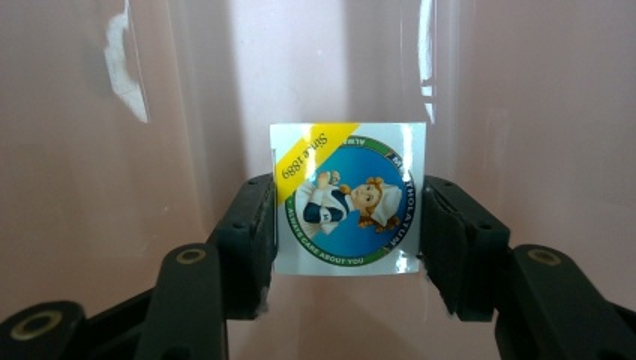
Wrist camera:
Is the point at <449, 263> nearer the camera than the point at <128, 204> is?
Answer:
Yes.
In terms of depth, which comes first from the camera: the point at <515, 345> or the small carton at <348, 198>? Reply in plain English.
Answer:
Of the small carton at <348, 198> and the point at <515, 345>, the one nearer the lens is the point at <515, 345>.
Could you estimate how far the point at <521, 143> is from the camera? Roughly is fine. Reply in plain English.
Answer:
Judging by eye, the point at <521, 143> is 7 inches from the camera.
